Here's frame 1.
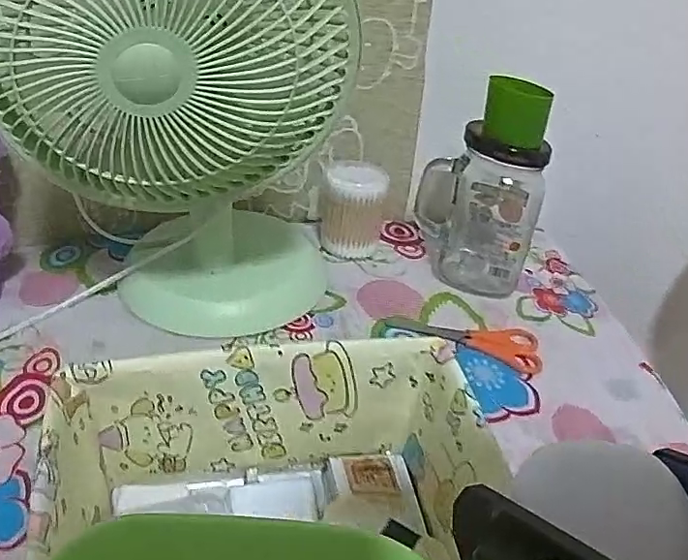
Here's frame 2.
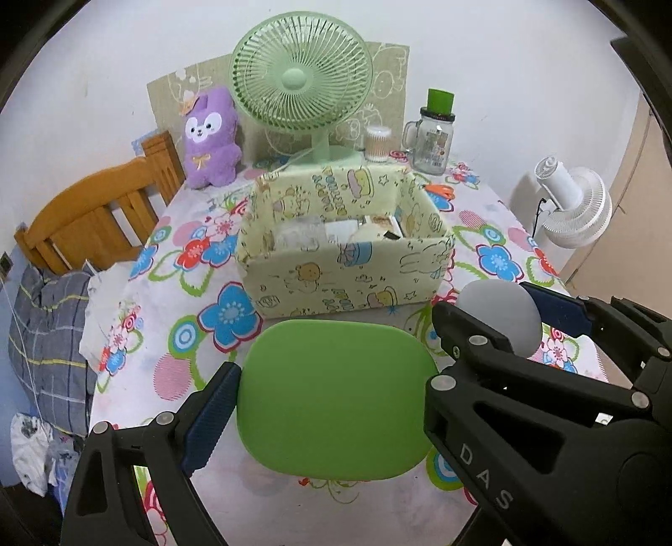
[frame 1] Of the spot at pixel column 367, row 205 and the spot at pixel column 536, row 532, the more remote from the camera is the spot at pixel column 367, row 205.
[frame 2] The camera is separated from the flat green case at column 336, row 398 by 4 inches.
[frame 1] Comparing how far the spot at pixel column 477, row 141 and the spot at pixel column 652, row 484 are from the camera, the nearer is the spot at pixel column 652, row 484.
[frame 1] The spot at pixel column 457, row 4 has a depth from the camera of 20 inches.
